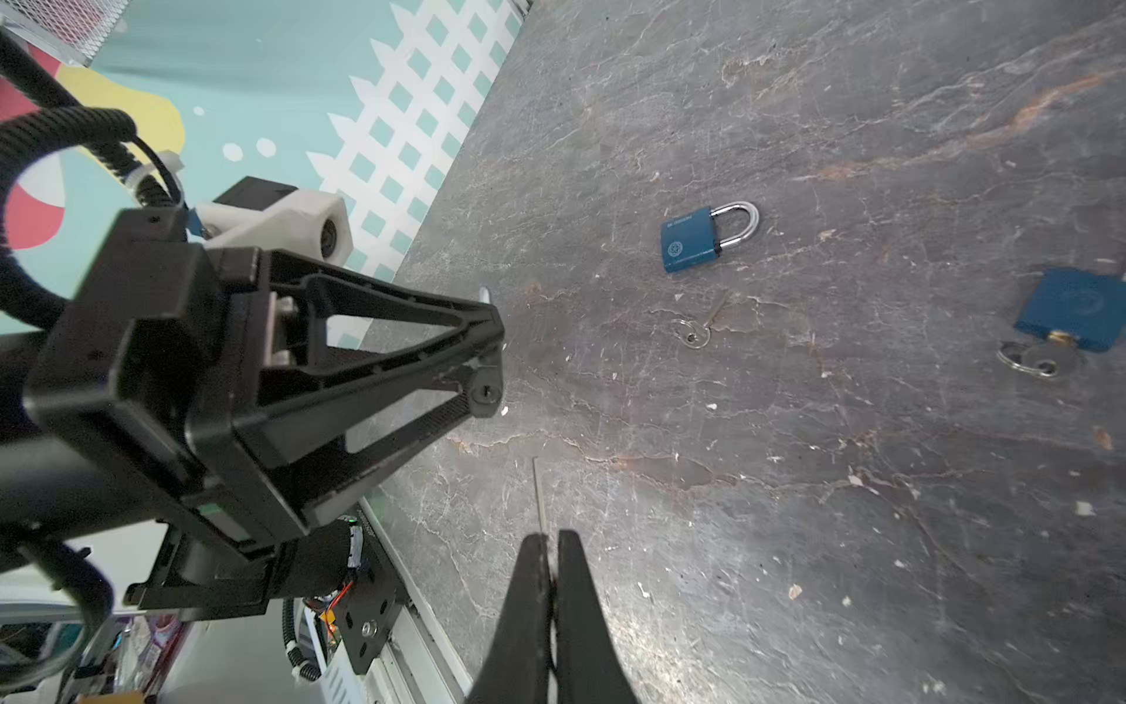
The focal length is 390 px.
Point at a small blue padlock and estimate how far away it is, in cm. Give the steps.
Pixel: (694, 245)
Endpoints: (701, 208), (717, 257)
Size in pixels = √((717 − 701)² + (257 − 208)²) = 52 px
Physical size ≈ 3.5 cm
Distance = focal length × physical size ÷ size in pixels = 390 × 3.5 ÷ 52 = 26.2 cm
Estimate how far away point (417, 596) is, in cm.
32.3
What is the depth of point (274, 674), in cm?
40.4
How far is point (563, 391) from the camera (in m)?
0.307
